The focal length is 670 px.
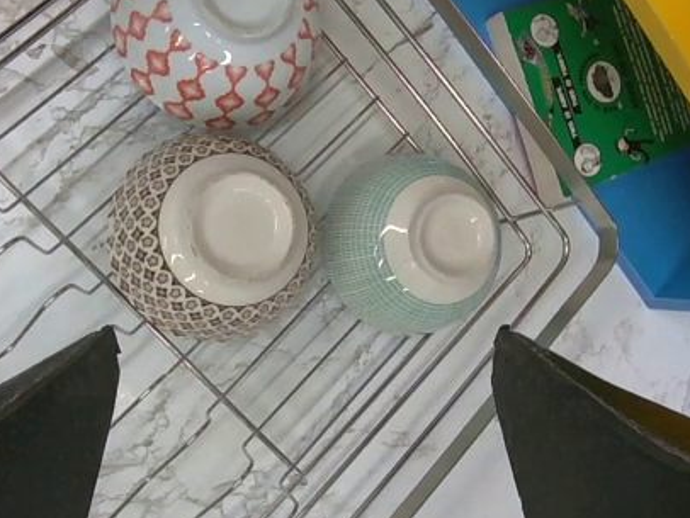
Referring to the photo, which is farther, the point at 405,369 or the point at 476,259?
the point at 405,369

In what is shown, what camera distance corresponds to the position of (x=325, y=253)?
1.291 feet

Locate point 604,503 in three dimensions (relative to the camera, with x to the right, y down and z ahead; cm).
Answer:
(3.7, 3.5, 9.6)

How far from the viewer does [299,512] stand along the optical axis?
410 millimetres

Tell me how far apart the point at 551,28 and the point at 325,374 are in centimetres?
27.5

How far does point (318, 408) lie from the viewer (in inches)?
16.45

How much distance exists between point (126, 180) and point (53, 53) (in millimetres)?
93

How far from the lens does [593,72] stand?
46.1 centimetres

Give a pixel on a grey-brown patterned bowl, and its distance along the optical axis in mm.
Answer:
(213, 235), 309 mm

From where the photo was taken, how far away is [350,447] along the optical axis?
42.6 cm

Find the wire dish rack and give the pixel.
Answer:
(519, 107)

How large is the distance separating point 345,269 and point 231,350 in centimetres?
8.6

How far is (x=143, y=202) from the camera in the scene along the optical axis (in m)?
0.32

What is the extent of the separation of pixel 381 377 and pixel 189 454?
0.13 meters

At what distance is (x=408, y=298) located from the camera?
36.8 centimetres

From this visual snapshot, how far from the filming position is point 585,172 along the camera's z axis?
457mm

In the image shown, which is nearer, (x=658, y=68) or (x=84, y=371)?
(x=84, y=371)

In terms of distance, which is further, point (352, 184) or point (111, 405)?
point (352, 184)

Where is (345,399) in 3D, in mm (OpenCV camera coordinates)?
(0, 90, 425)

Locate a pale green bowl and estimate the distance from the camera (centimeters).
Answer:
(413,240), 35.7 centimeters
